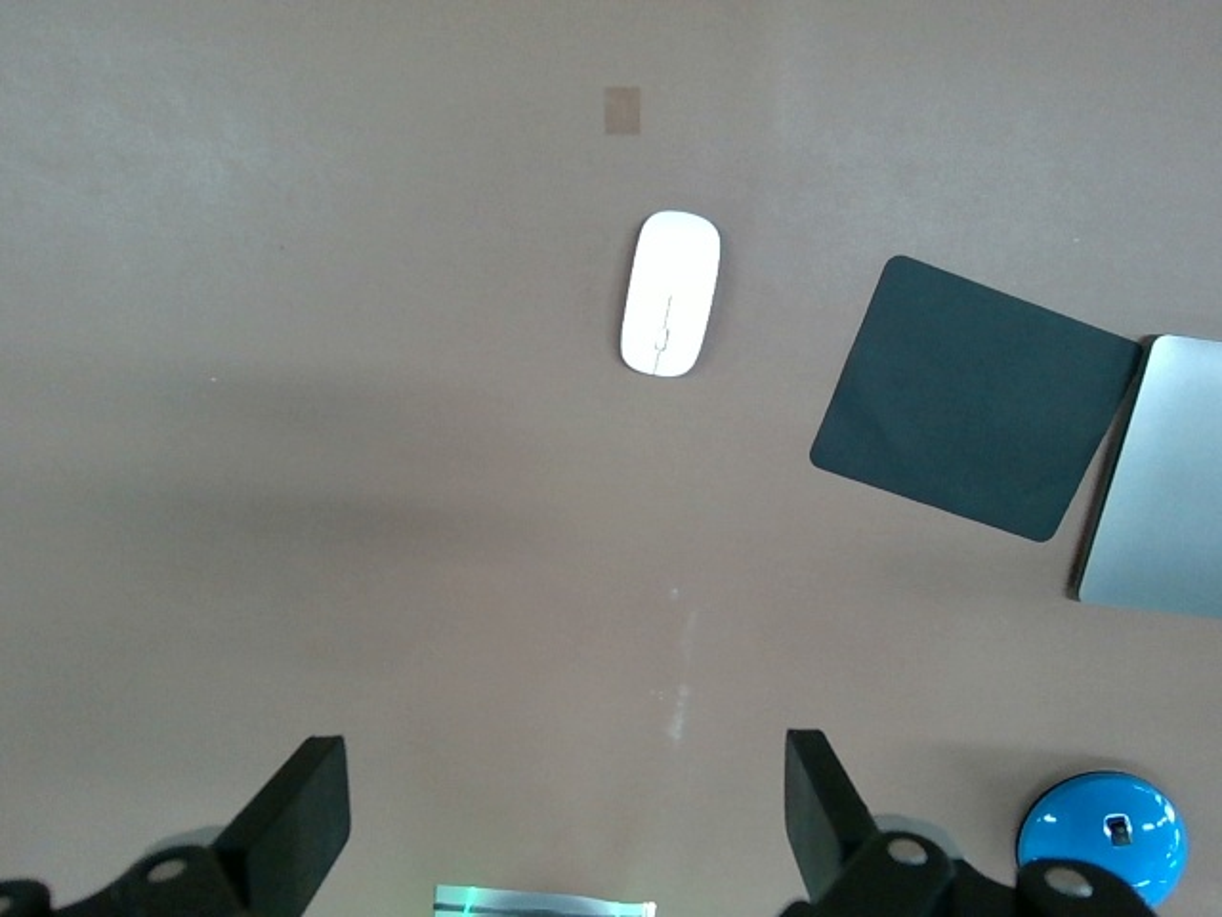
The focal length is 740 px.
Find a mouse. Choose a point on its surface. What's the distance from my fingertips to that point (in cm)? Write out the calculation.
Where the fingertips would meet: at (570, 746), depth: about 16.4 cm
Mouse: at (676, 258), depth: about 49.8 cm
Ahead = object depth - fingertip depth = 49.8 - 16.4 = 33.4 cm
Right of the fingertips: about 5.1 cm
Down from the fingertips: about -20.2 cm
Distance = sqrt(ahead^2 + right^2 + down^2) = sqrt(33.4^2 + 5.1^2 + (-20.2)^2) = 39.4 cm
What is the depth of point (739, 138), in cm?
49.7
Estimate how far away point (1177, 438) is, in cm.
54.5
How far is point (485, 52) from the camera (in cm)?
48.0
